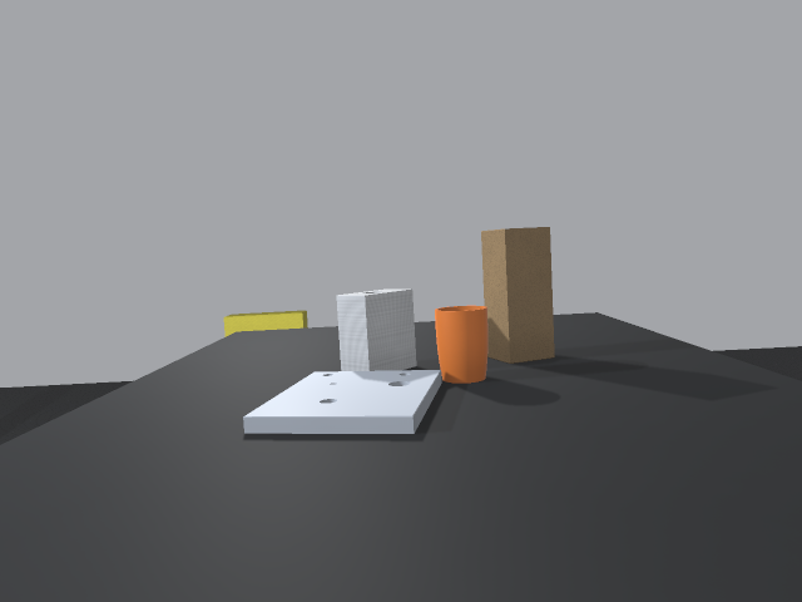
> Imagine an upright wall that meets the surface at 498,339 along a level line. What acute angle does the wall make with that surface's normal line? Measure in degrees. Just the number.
90
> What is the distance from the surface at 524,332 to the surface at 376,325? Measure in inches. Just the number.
5.7
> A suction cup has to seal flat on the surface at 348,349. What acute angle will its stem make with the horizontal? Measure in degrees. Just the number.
0
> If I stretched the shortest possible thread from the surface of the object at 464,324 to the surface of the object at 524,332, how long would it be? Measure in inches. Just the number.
2.0
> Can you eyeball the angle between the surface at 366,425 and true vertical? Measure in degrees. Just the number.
0
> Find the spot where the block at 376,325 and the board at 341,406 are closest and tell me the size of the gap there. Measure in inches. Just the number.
0.7
